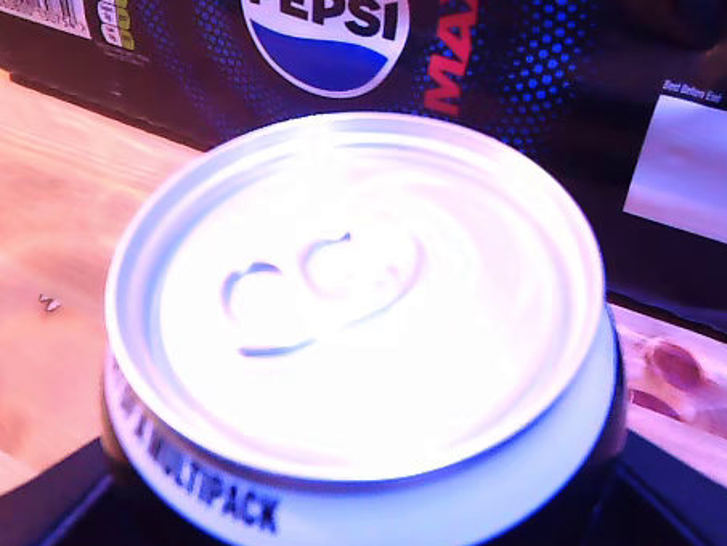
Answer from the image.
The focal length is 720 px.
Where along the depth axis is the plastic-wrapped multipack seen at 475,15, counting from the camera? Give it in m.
0.192 m
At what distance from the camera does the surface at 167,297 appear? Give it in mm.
81 mm
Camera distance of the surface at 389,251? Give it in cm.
8.4 cm
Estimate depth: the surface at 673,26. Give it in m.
0.170 m
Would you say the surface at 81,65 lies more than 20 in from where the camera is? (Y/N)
N
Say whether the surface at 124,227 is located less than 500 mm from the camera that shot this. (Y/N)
Y
